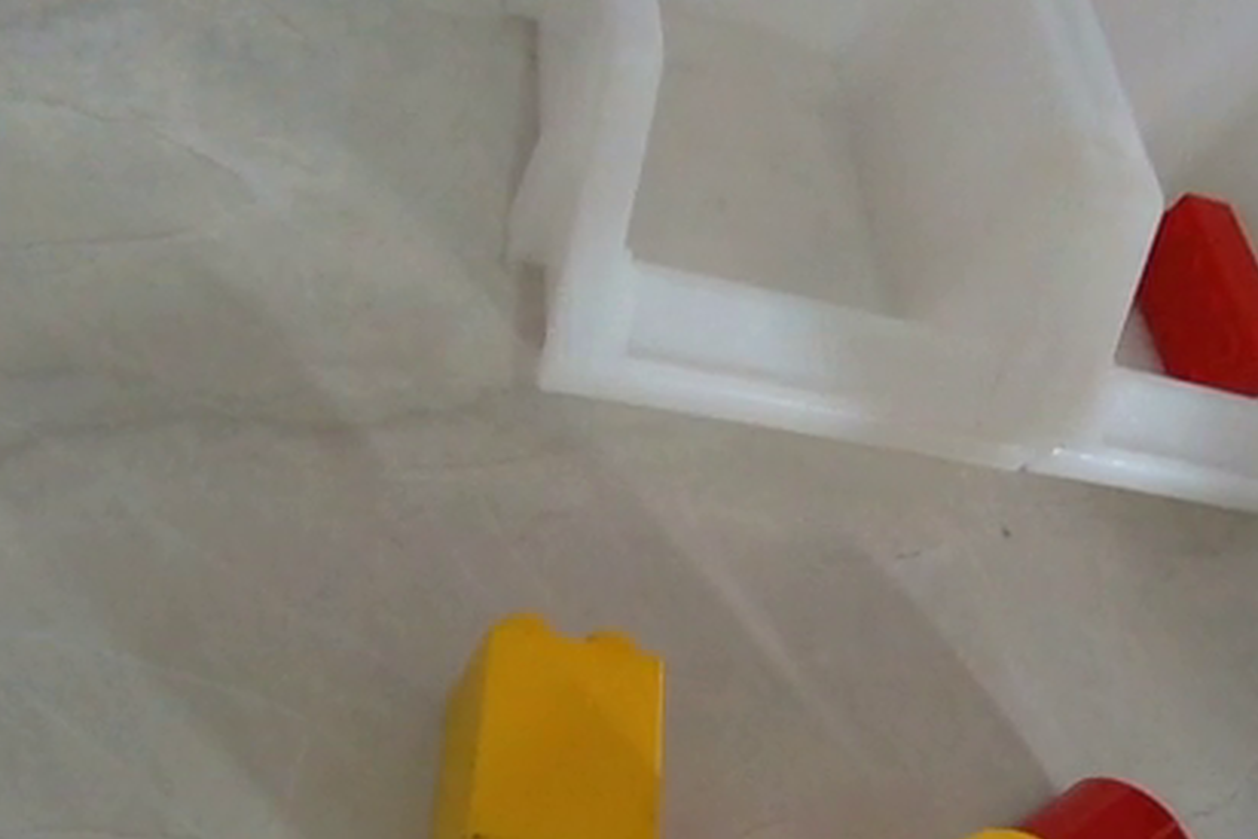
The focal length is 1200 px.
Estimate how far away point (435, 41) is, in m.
0.314
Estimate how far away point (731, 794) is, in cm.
24.2
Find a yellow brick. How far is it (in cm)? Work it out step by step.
Pixel: (551, 758)
Edges: (445, 749), (660, 778)
Size in the image = sqrt((660 - 445)^2 + (778 - 749)^2) = 217 px
Actual size ≈ 3.8 cm
Distance = focal length * actual size / size in the image = 1200 * 3.8 / 217 = 21.0 cm
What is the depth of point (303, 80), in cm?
28.8
